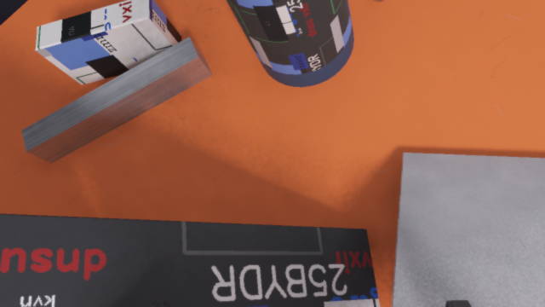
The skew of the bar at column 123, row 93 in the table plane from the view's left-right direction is 24 deg.
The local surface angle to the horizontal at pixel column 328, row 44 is 90 deg.
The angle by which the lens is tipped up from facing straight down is 25 deg.
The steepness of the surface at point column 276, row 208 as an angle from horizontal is 0 deg.
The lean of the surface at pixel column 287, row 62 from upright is 0 deg.
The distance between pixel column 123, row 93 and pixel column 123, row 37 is 3 centimetres.
